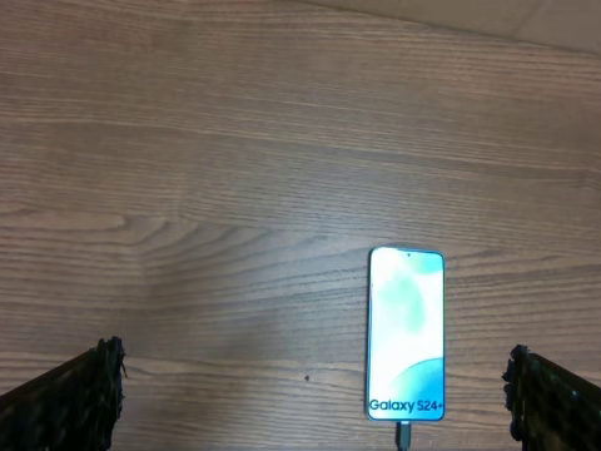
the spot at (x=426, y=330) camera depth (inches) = 15.0
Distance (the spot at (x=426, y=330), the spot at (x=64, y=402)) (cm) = 35.0
